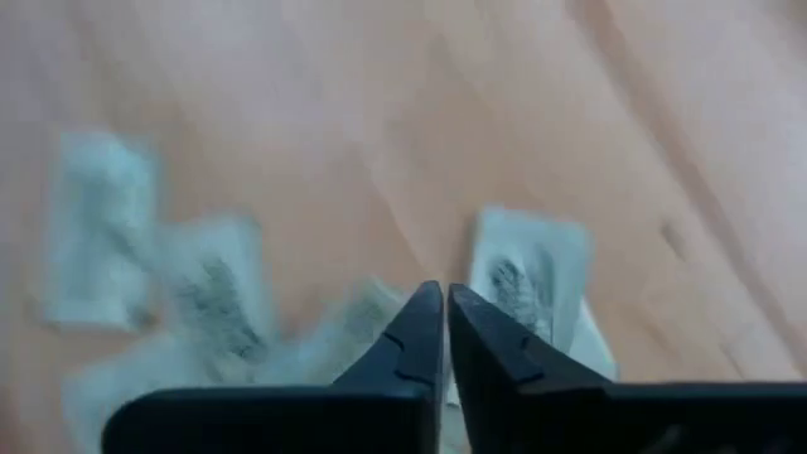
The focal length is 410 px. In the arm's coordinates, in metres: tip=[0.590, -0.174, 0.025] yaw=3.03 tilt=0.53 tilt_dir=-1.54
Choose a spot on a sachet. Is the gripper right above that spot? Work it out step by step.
Sachet: pixel (530, 284)
Where the gripper would land: (450, 297)
Error right in the image: about 0.025 m
Error up in the image: about 0.004 m
Image right, in the arm's axes = (cos(yaw), sin(yaw)) = (cos(3.03), sin(3.03)) = (-0.994, 0.111)
Image up, in the arm's axes = (-sin(yaw), cos(yaw)) = (-0.111, -0.994)
Move = error right * image right + error up * image up = 0.025 * (-0.994, 0.111) + 0.004 * (-0.111, -0.994) = (-0.025, -0.001) m
Goal = tip + move = (0.590, -0.174) + (-0.025, -0.001) = (0.565, -0.175) m
Length of the move = sqrt((-0.025)^2 + (-0.001)^2) = 0.025 m
Lined up (within 0.02 m)? 0.025 >= 0.02, so no
